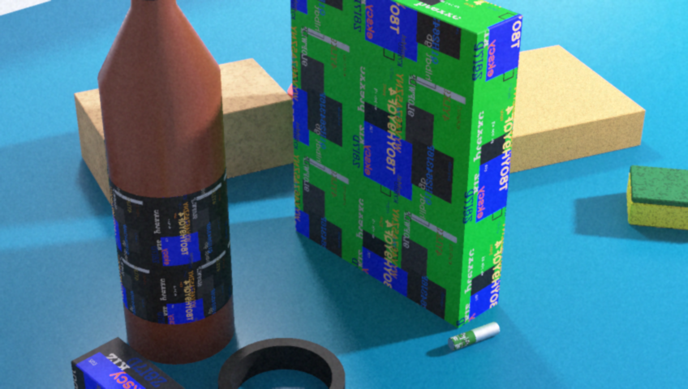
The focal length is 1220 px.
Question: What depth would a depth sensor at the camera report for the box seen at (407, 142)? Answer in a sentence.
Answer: The camera sees the box seen at (407, 142) at a depth of 0.964 metres.

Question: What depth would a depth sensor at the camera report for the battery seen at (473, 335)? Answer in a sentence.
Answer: The camera sees the battery seen at (473, 335) at a depth of 0.981 metres.

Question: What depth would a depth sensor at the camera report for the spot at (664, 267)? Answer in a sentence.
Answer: The camera sees the spot at (664, 267) at a depth of 1.080 metres.

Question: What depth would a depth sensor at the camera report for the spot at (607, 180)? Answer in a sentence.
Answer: The camera sees the spot at (607, 180) at a depth of 1.207 metres.

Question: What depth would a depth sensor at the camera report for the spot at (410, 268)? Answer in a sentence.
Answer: The camera sees the spot at (410, 268) at a depth of 1.021 metres.

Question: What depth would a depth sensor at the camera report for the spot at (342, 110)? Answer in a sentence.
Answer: The camera sees the spot at (342, 110) at a depth of 1.010 metres.

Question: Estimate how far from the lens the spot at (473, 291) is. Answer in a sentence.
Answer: The distance from the camera to the spot at (473, 291) is 0.997 metres.

